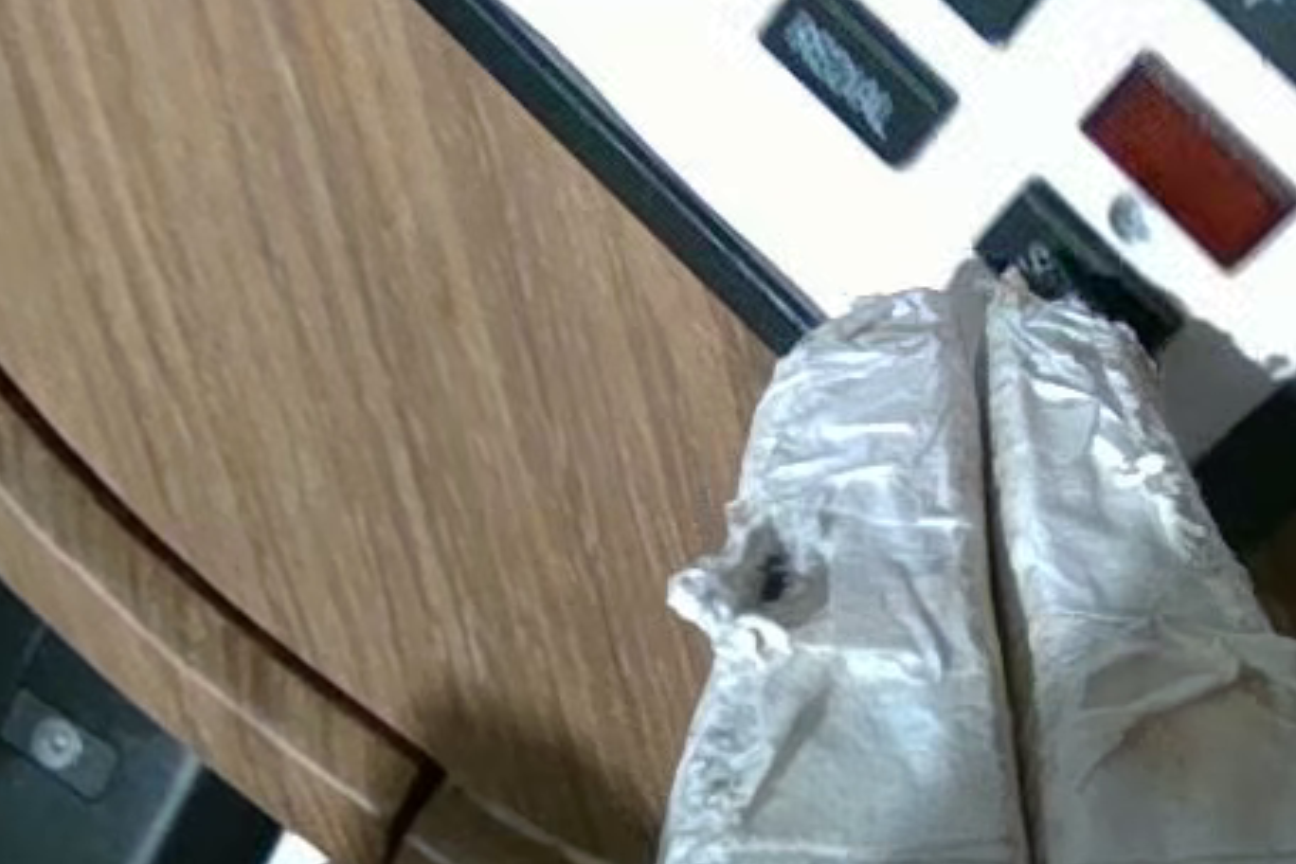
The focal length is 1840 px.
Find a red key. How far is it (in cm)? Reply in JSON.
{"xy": [1192, 160], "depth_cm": 12.4}
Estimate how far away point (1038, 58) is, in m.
0.13
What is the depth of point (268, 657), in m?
0.22
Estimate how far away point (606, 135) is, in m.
0.15
